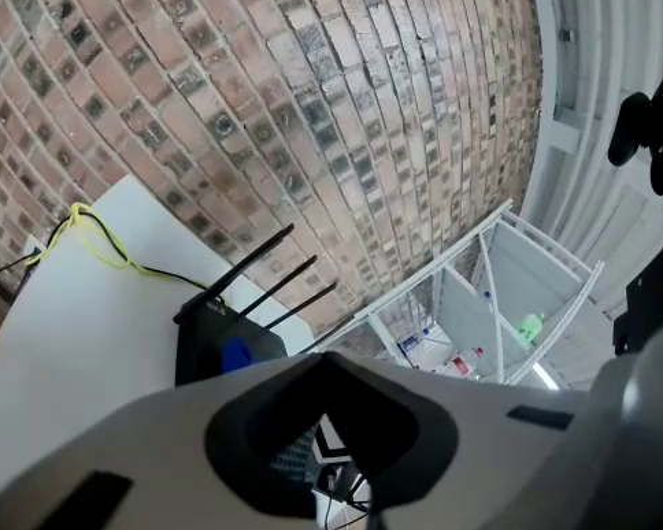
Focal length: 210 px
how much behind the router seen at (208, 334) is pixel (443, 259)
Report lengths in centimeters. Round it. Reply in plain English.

Approximately 69 centimeters.

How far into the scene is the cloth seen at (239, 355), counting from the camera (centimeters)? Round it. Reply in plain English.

25 centimeters from the camera.

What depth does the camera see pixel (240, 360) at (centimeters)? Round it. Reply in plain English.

Close to 25 centimeters.

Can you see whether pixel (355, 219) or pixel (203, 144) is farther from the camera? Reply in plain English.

Pixel (355, 219) is farther.

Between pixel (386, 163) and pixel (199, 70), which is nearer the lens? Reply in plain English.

Pretty sure it's pixel (199, 70).

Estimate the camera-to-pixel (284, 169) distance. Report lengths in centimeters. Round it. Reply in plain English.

It's roughly 45 centimeters from the lens.

